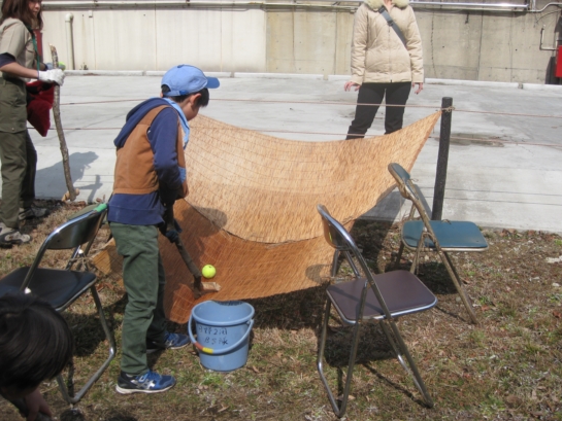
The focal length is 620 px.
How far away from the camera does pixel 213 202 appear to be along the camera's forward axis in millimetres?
4668

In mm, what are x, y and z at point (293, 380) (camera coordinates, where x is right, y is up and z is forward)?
(65, -884, 3219)

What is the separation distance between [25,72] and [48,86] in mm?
521

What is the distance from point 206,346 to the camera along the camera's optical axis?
3245 mm

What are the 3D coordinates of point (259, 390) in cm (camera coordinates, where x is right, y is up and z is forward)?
(-11, -91, 314)

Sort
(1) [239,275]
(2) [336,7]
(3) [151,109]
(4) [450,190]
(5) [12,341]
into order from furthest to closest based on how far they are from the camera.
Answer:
(2) [336,7] > (4) [450,190] > (1) [239,275] > (3) [151,109] > (5) [12,341]

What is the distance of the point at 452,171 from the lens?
653 centimetres

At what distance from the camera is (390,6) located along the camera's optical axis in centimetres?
512

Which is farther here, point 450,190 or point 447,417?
point 450,190

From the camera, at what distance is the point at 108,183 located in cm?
633

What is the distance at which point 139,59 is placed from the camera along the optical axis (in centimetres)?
1706

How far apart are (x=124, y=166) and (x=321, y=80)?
12473 mm

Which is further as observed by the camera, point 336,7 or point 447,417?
point 336,7

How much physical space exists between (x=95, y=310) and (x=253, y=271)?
103 centimetres

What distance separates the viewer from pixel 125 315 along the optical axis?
3.03 m

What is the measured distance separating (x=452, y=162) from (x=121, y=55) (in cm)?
1267

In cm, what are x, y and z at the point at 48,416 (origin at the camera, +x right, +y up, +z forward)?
(-71, -63, 190)

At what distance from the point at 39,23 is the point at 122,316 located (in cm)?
231

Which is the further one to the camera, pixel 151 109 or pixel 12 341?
pixel 151 109

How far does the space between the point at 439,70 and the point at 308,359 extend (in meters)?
14.2

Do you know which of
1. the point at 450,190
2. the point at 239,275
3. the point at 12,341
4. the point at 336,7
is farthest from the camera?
the point at 336,7

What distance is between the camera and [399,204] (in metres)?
5.77

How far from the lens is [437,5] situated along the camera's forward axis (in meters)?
15.8
